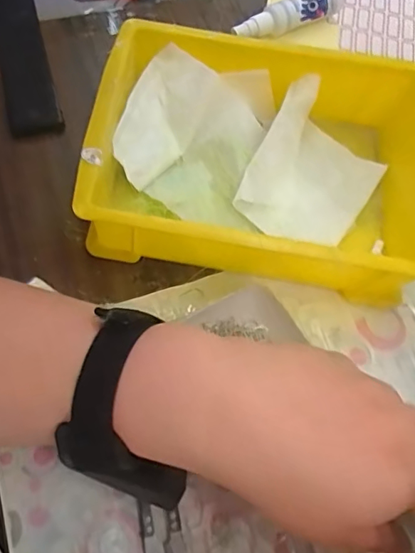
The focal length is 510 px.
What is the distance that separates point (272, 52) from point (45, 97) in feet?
0.62

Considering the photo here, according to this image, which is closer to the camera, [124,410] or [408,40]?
[124,410]

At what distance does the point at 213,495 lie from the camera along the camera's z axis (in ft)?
1.09

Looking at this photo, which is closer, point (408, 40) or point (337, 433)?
point (337, 433)

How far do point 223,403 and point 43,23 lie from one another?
15.67 inches

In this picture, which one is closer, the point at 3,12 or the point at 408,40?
the point at 3,12

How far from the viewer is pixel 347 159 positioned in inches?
16.64

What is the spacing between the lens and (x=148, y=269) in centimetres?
37.6

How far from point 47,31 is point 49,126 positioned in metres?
0.12

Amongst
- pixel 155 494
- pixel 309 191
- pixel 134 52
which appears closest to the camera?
pixel 155 494

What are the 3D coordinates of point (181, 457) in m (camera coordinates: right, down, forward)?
(-0.013, 0.076, 0.234)

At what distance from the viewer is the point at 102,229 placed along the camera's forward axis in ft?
1.21

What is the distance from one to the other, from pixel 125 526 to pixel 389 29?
487mm

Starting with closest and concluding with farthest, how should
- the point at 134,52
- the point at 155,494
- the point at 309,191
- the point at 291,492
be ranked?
1. the point at 291,492
2. the point at 155,494
3. the point at 134,52
4. the point at 309,191

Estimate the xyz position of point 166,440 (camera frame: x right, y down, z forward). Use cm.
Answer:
(-1.9, 6.9, 23.3)

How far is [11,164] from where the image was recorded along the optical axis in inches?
15.12

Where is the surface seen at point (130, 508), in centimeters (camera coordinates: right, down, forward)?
(-4.8, 13.7, 32.7)

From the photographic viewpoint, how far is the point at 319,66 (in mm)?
396

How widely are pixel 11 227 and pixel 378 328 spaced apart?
0.28 m

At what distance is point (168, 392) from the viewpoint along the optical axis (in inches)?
9.11

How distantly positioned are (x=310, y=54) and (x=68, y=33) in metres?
0.23

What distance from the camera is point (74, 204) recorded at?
30.9 centimetres

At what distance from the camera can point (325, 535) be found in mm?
236
